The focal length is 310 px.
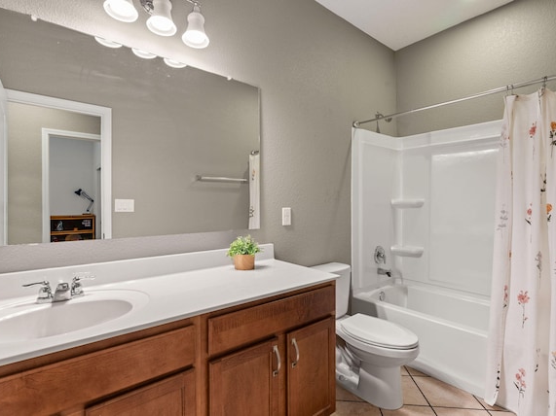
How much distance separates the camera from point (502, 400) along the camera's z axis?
1.82m

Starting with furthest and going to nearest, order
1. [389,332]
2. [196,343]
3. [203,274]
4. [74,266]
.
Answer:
[389,332] > [203,274] > [74,266] > [196,343]

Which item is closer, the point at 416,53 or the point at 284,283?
the point at 284,283

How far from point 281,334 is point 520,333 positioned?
1.41 metres

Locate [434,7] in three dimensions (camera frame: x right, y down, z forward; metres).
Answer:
(1.19, -1.53, 2.37)

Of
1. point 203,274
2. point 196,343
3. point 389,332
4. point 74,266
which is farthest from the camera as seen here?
point 389,332

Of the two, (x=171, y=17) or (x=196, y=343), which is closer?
(x=196, y=343)

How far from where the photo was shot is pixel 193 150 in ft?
5.47

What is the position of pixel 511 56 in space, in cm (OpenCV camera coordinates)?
(176, -114, 237)

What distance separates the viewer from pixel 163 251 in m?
1.56

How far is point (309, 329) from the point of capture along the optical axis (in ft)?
4.67

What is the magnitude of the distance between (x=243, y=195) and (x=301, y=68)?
1029 mm

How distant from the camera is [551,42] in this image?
7.16 ft

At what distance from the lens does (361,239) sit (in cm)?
255

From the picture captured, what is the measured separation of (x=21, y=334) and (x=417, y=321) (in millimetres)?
2174

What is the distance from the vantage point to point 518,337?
1.77 meters

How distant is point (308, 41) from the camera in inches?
86.9

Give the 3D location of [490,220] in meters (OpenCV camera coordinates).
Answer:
(1.63, 0.09, 2.42)

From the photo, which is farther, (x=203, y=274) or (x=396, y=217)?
(x=396, y=217)

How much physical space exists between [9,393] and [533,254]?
2255 mm

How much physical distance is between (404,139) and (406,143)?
41 millimetres

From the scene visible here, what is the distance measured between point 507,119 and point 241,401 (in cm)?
209

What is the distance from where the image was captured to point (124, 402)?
892 millimetres
